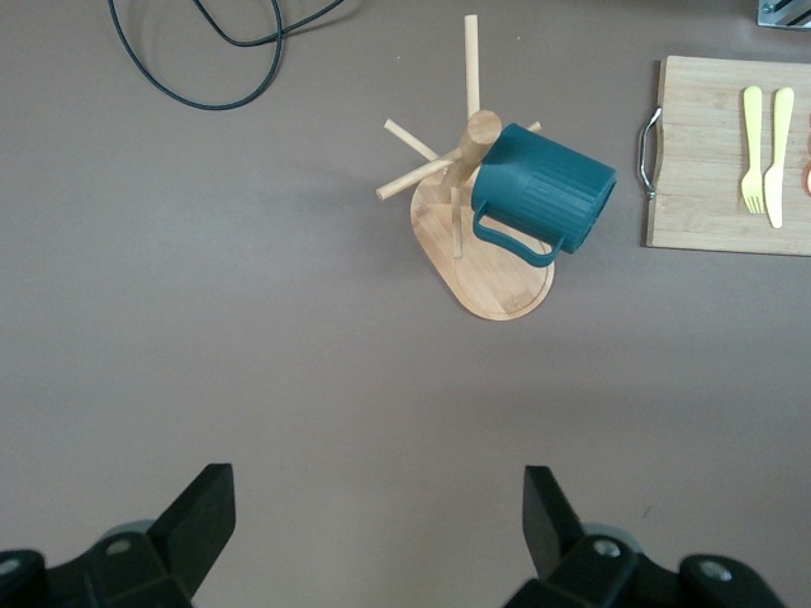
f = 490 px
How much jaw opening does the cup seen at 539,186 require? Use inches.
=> 3.9 inches.
